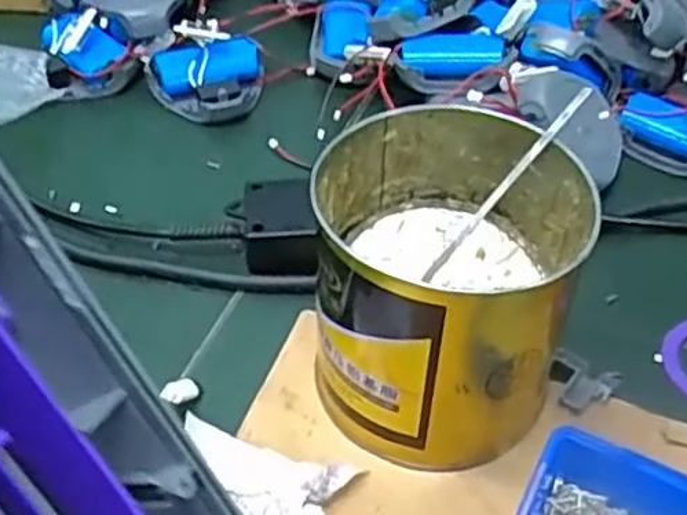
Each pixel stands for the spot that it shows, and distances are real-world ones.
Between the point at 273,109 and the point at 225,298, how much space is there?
0.545 feet

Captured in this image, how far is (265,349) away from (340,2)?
0.973ft

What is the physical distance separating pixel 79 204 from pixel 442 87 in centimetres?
23.9

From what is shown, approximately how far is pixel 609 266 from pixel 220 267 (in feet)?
0.74

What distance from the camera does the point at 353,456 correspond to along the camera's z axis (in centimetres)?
41.9

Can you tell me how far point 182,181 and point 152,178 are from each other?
2.0cm

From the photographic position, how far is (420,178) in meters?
0.44

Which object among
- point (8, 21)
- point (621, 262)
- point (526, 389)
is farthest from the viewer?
point (8, 21)

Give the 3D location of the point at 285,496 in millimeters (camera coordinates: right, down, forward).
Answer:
(-25, 104, 380)

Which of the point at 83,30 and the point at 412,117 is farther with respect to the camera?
the point at 83,30

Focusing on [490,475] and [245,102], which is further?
[245,102]

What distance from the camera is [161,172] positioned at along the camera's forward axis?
1.830 feet

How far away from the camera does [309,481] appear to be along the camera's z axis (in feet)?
1.27

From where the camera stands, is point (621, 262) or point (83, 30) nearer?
point (621, 262)

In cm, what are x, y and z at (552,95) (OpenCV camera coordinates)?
(13.2, -10.2, 54.7)

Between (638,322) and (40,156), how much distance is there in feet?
1.25

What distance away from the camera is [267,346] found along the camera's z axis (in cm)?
46.5

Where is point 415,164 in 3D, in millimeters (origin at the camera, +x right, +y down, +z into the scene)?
(36, -46, 433)

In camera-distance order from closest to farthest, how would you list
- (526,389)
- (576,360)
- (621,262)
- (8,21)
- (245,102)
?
(526,389), (576,360), (621,262), (245,102), (8,21)

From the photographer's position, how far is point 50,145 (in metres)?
0.57

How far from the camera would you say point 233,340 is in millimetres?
470

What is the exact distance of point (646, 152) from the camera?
1.869 feet

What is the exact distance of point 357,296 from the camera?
15.15 inches
